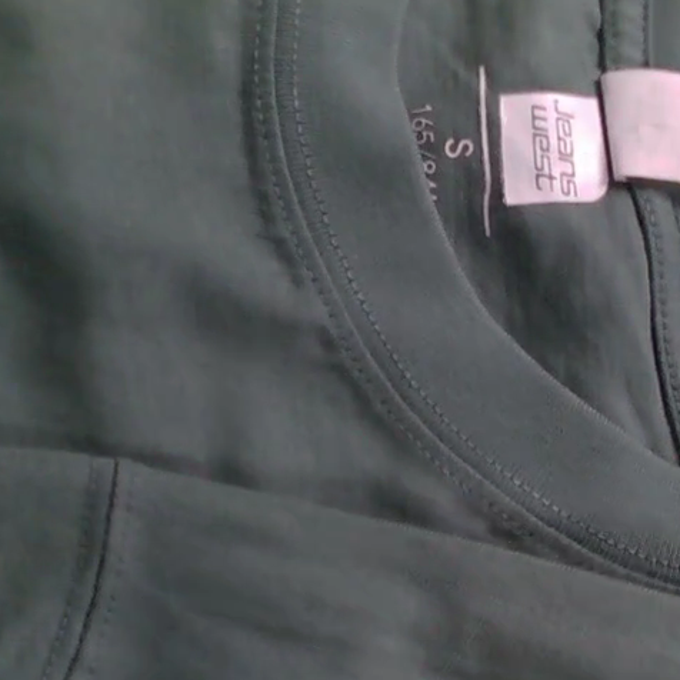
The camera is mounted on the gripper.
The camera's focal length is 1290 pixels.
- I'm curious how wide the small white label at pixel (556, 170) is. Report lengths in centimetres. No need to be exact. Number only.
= 2
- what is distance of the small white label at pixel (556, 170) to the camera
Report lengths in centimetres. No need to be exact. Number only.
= 23
